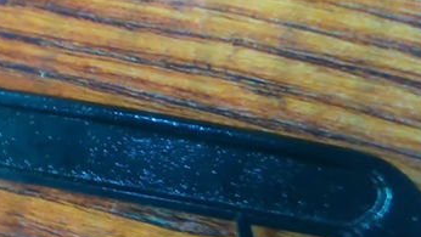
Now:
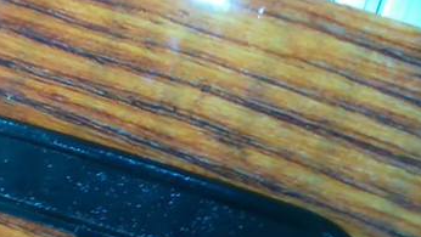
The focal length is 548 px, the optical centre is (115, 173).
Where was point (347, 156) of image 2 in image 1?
[385, 93]
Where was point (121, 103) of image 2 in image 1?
[154, 68]
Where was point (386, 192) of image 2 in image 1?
out of view
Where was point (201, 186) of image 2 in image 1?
[246, 139]
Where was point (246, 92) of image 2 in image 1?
[279, 42]
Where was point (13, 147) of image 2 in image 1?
[56, 123]
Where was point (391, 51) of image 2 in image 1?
out of view
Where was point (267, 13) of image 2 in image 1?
out of view
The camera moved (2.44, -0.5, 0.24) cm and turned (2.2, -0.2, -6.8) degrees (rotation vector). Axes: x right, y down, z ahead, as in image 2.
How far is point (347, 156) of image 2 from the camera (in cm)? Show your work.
In image 1: (385, 93)
Lens distortion: small
Without the rotation = (385, 93) rotated by (-2.2, 0.2, 6.8) degrees = (393, 147)
Shift in x = 393 - 347 = 46 px
Pixels from centre = 393 - 115 = 278 px
Depth = (focal length * move right - pixels from centre * move ahead) / shift = (548 * 2.44 - 278 * 0.24) / 46 = (1337.12 - 66.72) / 46 = 1270.4 / 46 = 27.6 cm
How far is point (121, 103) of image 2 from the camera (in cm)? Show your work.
In image 1: (154, 68)
Lens distortion: small
Without the rotation = (154, 68) rotated by (-2.2, 0.2, 6.8) degrees = (167, 95)
Shift in x = 167 - 121 = 46 px
Pixels from centre = 167 - 115 = 52 px
Depth = (focal length * move right - pixels from centre * move ahead) / shift = (548 * 2.44 - 52 * 0.24) / 46 = (1337.12 - 12.48) / 46 = 1324.64 / 46 = 28.8 cm
